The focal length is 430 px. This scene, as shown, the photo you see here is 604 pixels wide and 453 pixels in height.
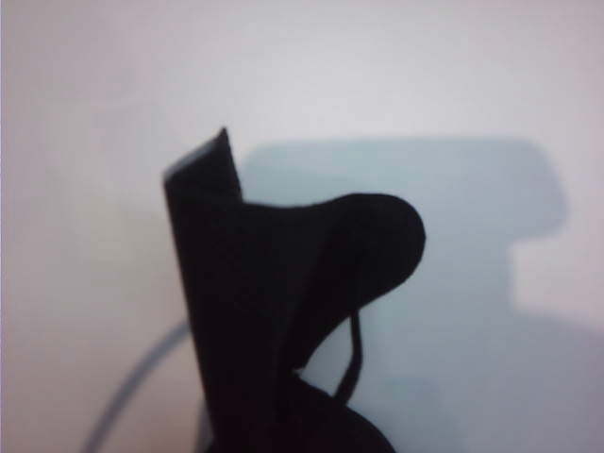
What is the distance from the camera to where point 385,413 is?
4.17 inches

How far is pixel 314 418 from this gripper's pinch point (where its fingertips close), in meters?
0.015

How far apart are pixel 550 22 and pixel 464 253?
2.57 inches

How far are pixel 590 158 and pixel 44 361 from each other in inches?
6.01

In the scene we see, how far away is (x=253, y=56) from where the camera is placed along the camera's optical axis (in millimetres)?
120

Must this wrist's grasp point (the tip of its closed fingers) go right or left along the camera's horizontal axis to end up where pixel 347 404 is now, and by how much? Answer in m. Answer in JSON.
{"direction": "right", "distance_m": 0.019}

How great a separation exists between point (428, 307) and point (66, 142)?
0.359 ft

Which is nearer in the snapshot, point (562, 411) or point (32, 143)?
point (562, 411)

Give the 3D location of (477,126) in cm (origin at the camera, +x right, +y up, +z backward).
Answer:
(4.4, 2.5, -11.2)

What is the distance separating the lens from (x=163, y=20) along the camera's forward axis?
0.404 ft

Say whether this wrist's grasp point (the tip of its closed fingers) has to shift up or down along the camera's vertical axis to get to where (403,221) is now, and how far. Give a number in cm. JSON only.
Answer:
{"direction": "up", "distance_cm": 3.8}

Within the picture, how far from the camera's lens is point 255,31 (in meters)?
0.120

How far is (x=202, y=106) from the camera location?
0.120 meters

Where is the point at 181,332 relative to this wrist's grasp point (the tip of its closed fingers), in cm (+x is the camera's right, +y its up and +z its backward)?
(-2.4, 0.9, -1.8)

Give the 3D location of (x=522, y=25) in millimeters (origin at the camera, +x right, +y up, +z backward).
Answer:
(57, 53, -114)

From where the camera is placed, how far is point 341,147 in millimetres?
115

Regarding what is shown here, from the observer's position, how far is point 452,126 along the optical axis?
4.42 inches

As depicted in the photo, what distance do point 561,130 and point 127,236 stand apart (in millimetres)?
117

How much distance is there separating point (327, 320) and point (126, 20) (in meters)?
0.102

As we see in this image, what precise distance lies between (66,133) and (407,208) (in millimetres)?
97

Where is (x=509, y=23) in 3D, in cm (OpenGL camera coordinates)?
(5.3, 5.3, -11.4)

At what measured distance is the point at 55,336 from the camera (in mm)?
118

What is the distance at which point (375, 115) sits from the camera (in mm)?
115
